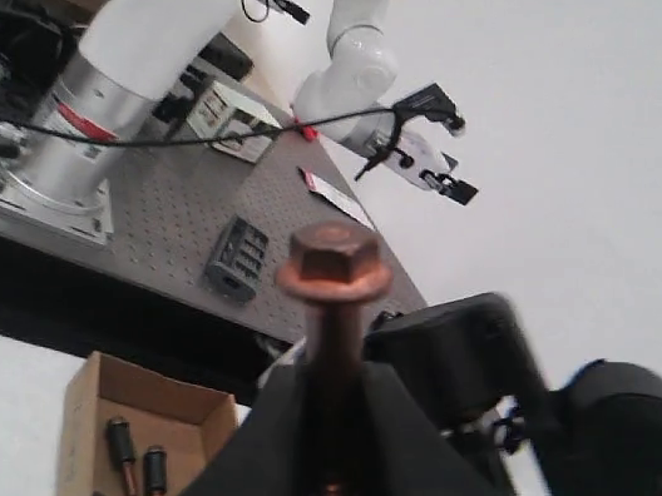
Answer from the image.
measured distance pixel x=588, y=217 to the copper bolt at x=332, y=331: 103 cm
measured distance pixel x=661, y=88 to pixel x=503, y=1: 46 cm
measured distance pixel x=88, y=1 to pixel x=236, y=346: 74 cm
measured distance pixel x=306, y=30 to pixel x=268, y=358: 131 cm
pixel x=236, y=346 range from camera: 75 cm
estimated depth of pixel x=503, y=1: 133 cm
